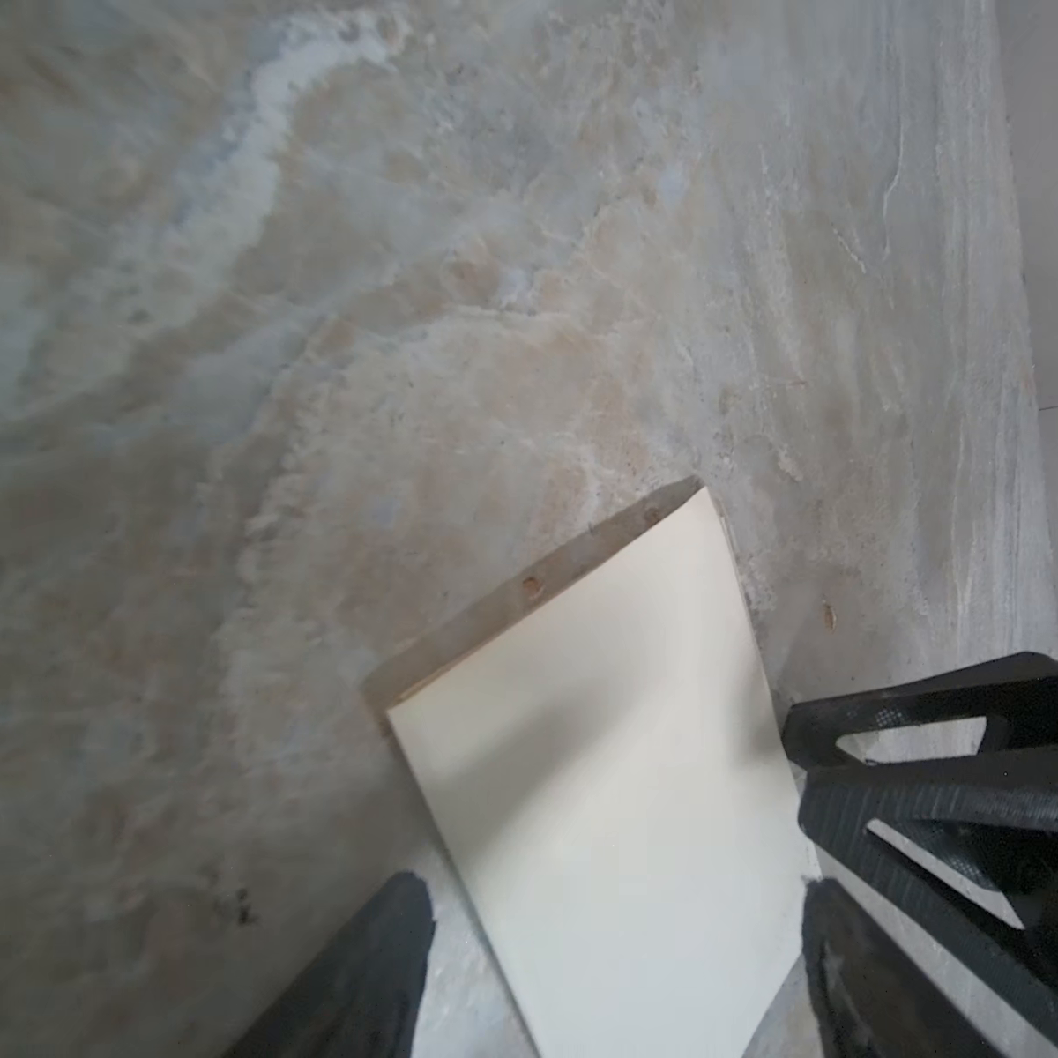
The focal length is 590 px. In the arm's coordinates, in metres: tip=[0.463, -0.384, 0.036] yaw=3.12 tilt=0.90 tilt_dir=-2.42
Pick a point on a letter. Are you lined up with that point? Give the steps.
Letter: pixel (607, 778)
Where the gripper would land if lowered straight down: (516, 858)
Gap right in the picture ≈ 0.023 m
Gap up in the picture ≈ 0.010 m
Picture right, in the arm's axes = (cos(yaw), sin(yaw)) = (cos(3.12), sin(3.12)) = (-1.000, 0.022)
Picture up, in the arm's axes = (-sin(yaw), cos(yaw)) = (-0.022, -1.000)
Move = gap right × picture right + gap up × picture up = 0.023 × (-1.000, 0.022) + 0.010 × (-0.022, -1.000) = (-0.023, -0.009) m
Target = tip + move = (0.463, -0.384) + (-0.023, -0.009) = (0.440, -0.393) m
Distance to move = √((-0.023)² + (-0.009)²) = 0.025 m
Lined up (within 0.02 m)? 0.025 ≥ 0.02, so no
